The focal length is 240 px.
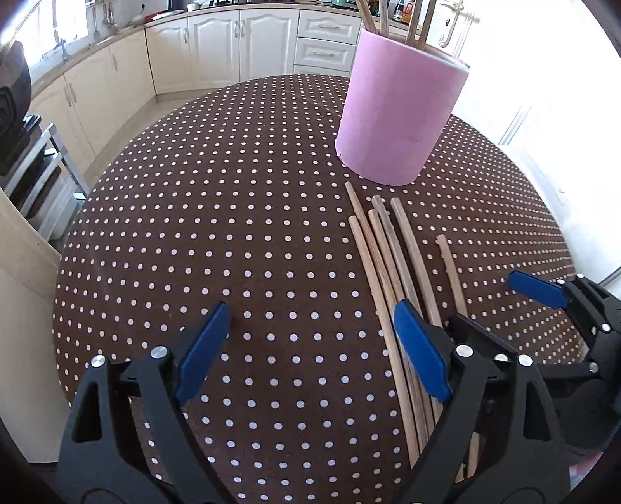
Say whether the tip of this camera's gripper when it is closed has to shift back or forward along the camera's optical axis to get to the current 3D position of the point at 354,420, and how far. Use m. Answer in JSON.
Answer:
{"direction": "back", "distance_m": 0.035}

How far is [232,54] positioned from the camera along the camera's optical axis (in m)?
1.269

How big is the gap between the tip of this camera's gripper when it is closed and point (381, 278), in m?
0.042

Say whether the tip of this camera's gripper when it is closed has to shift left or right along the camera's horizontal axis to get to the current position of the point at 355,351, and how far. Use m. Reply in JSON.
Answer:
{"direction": "right", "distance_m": 0.023}

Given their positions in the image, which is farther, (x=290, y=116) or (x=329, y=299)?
(x=290, y=116)

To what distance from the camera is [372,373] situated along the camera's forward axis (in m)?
0.110

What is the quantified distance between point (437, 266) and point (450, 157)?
152 mm

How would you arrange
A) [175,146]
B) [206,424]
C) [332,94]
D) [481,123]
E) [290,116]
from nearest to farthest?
[206,424] < [175,146] < [290,116] < [332,94] < [481,123]

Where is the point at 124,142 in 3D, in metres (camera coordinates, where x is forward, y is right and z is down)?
(1.184, -1.315, -0.683)

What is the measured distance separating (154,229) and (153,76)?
2138mm

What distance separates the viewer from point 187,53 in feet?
3.912

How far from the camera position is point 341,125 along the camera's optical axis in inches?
7.03

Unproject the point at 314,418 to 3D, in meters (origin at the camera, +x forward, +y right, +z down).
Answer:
(0.095, 0.001, 0.088)

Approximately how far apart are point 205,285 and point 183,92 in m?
2.092

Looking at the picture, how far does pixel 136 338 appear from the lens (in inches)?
3.95

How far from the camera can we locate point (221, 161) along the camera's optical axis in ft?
0.580

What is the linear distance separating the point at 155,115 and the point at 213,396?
2.004 m

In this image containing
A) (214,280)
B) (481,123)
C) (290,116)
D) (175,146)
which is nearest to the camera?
(214,280)

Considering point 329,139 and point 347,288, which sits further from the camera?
point 329,139

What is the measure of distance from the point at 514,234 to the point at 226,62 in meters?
1.916

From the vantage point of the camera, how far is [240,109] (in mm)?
223

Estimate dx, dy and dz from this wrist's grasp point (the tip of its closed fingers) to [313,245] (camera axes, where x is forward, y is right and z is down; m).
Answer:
(0.016, 0.000, -0.031)

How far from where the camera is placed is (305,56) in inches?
51.36

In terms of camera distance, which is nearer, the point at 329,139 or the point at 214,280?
the point at 214,280

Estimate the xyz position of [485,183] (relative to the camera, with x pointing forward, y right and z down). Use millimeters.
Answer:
(215, 194, -64)

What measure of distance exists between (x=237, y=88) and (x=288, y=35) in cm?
148.9

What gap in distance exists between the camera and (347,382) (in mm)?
107
